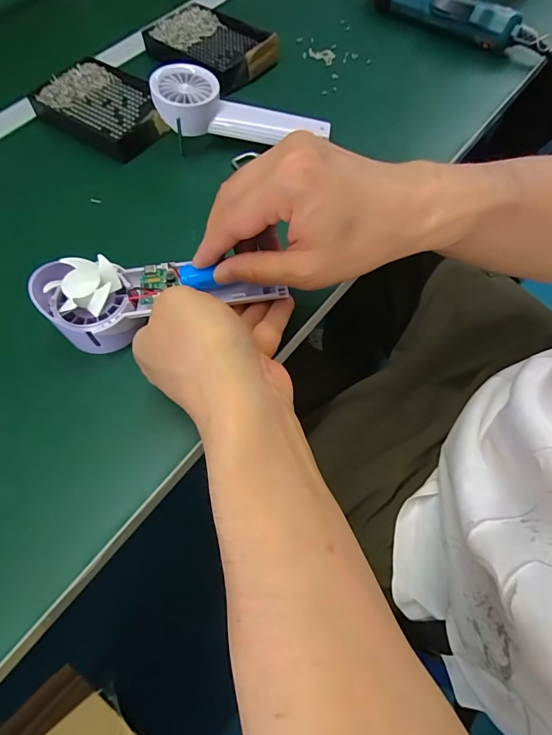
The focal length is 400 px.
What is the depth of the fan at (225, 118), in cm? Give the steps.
Opposite edges: (162, 67), (329, 138)
Real size ≈ 17.8 cm
Size in pixels = √((329 - 162)² + (138 - 67)²) = 181 px
Depth = focal length · real size / size in pixels = 400 · 17.8 / 181 = 39.3 cm
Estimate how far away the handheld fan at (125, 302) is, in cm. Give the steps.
Opposite edges: (29, 297), (288, 297)
Real size ≈ 18.9 cm
Size in pixels = 288 - 29 = 259 px
Depth = focal length · real size / size in pixels = 400 · 18.9 / 259 = 29.2 cm
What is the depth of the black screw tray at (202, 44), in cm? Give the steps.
Opposite edges: (152, 25), (267, 70)
Real size ≈ 14.4 cm
Size in pixels = √((267 - 152)² + (70 - 25)²) = 123 px
Depth = focal length · real size / size in pixels = 400 · 14.4 / 123 = 46.8 cm
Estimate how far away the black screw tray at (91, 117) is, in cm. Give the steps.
Opposite edges: (52, 78), (162, 136)
Real size ≈ 13.0 cm
Size in pixels = √((162 - 52)² + (136 - 78)²) = 124 px
Depth = focal length · real size / size in pixels = 400 · 13.0 / 124 = 41.9 cm
